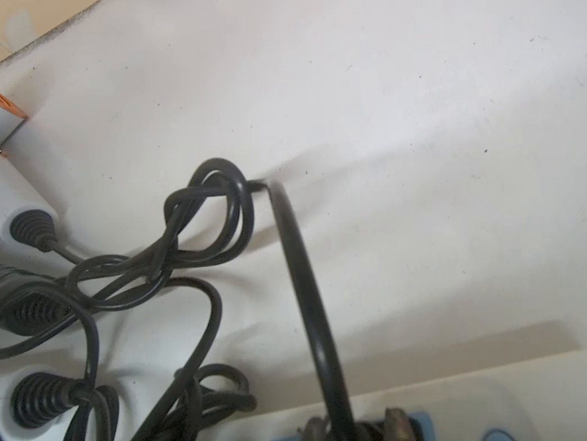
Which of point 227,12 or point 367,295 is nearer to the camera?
point 367,295

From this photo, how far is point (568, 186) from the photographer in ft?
0.46

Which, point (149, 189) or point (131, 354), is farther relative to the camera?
point (149, 189)

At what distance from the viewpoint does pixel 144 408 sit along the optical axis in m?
0.20

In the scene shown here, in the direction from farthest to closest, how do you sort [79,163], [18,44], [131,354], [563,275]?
[18,44] > [79,163] > [131,354] > [563,275]

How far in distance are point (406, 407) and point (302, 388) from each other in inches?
2.26

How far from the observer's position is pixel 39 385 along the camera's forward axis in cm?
20.1

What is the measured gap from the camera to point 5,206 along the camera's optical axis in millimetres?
278

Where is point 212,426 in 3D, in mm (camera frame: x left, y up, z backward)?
(28, -70, -143)

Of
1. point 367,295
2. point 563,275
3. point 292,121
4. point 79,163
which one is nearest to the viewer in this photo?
point 563,275

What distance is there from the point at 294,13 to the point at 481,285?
0.779ft

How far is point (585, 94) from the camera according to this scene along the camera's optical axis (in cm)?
15.3

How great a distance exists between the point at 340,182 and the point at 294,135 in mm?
48

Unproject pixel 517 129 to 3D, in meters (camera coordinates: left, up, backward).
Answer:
(-0.103, 0.039, -0.161)

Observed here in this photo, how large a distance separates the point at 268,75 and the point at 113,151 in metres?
0.14

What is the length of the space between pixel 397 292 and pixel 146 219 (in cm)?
17.1

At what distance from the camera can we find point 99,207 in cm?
28.8

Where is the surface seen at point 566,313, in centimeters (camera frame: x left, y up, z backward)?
(-9.7, -3.1, -12.2)

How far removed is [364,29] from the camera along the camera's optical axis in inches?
9.56

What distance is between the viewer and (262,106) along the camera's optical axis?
0.25 m

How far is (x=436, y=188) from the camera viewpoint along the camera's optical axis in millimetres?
167

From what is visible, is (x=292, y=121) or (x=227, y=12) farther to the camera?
(x=227, y=12)

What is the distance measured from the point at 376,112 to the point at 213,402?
153 mm
